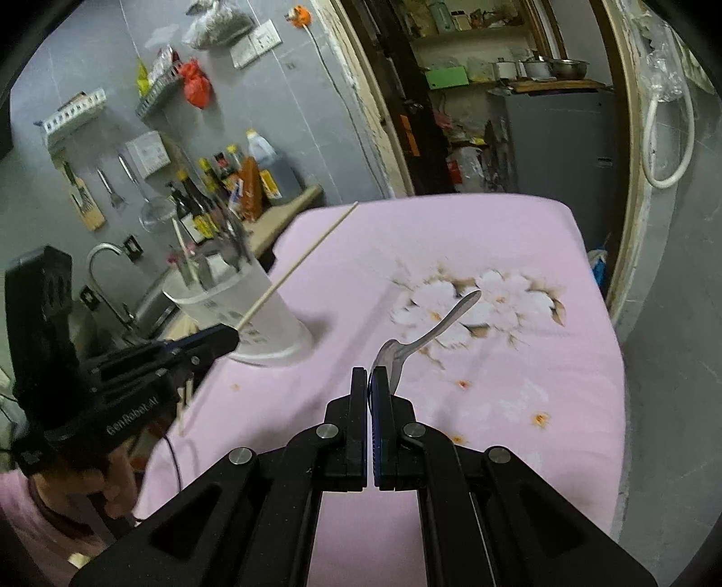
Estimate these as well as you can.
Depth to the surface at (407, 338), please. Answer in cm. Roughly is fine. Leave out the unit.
28
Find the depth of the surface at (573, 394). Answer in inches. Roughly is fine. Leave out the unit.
7
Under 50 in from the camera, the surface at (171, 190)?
Yes
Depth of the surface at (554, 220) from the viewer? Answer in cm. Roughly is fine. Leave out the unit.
31
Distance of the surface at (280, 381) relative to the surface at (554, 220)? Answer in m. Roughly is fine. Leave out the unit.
0.42
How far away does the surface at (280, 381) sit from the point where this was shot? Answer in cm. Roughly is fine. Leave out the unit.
30
